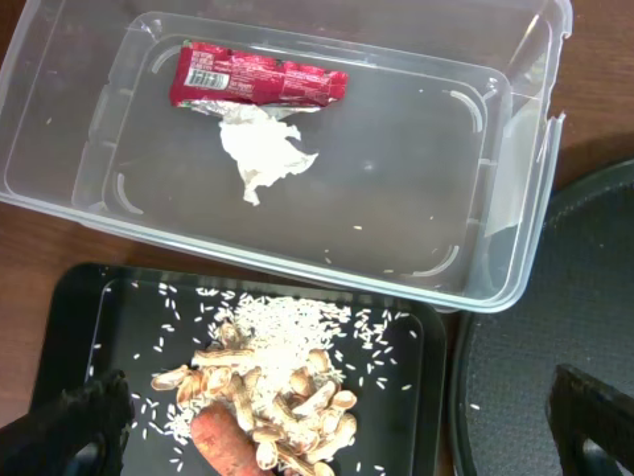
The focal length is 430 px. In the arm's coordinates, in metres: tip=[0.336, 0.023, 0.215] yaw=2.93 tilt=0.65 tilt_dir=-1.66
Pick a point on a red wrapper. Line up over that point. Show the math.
Red wrapper: at (223, 74)
Going straight down, the gripper lands at: (368, 342)
Offset right in the image: about -0.115 m
Offset up in the image: about 0.208 m
Image right, in the arm's axes = (cos(yaw), sin(yaw)) = (cos(2.93), sin(2.93)) = (-0.978, 0.210)
Image up, in the arm's axes = (-sin(yaw), cos(yaw)) = (-0.210, -0.978)
Move = offset right * image right + offset up * image up = -0.115 * (-0.978, 0.210) + 0.208 * (-0.210, -0.978) = (0.069, -0.228) m
Target = tip + move = (0.336, 0.023) + (0.069, -0.228) = (0.405, -0.205) m
Distance to move = sqrt(0.069^2 + (-0.228)^2) = 0.238 m
Lined up before moving (within 0.02 m)? 0.238 >= 0.02, so no
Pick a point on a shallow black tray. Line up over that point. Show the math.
Shallow black tray: at (111, 312)
Going straight down, the gripper lands at: (368, 342)
Offset right in the image: about -0.201 m
Offset up in the image: about 0.019 m
Image right, in the arm's axes = (cos(yaw), sin(yaw)) = (cos(2.93), sin(2.93)) = (-0.978, 0.210)
Image up, in the arm's axes = (-sin(yaw), cos(yaw)) = (-0.210, -0.978)
Move = offset right * image right + offset up * image up = -0.201 * (-0.978, 0.210) + 0.019 * (-0.210, -0.978) = (0.193, -0.061) m
Target = tip + move = (0.336, 0.023) + (0.193, -0.061) = (0.529, -0.038) m
Distance to move = sqrt(0.193^2 + (-0.061)^2) = 0.202 m
Lined up before moving (within 0.02 m)? 0.202 >= 0.02, so no
